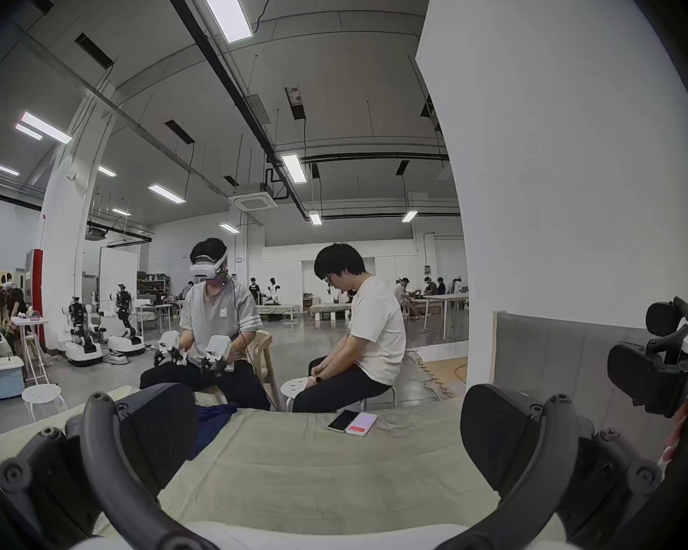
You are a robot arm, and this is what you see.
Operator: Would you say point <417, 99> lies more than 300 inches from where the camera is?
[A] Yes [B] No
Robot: [B] No
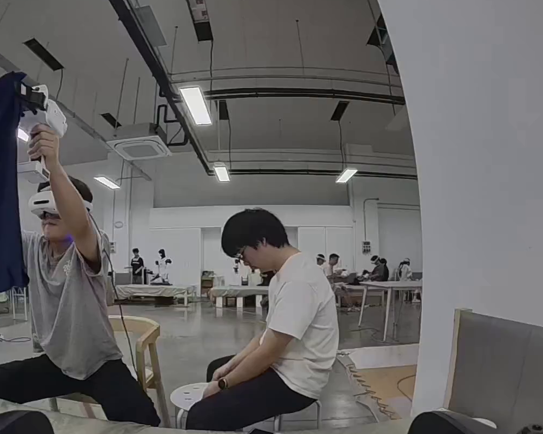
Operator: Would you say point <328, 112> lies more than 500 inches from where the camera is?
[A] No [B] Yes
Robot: [A] No
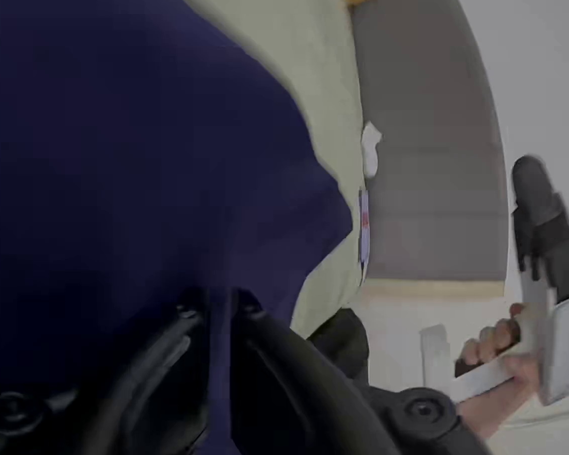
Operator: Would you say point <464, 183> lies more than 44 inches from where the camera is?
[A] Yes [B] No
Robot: [B] No
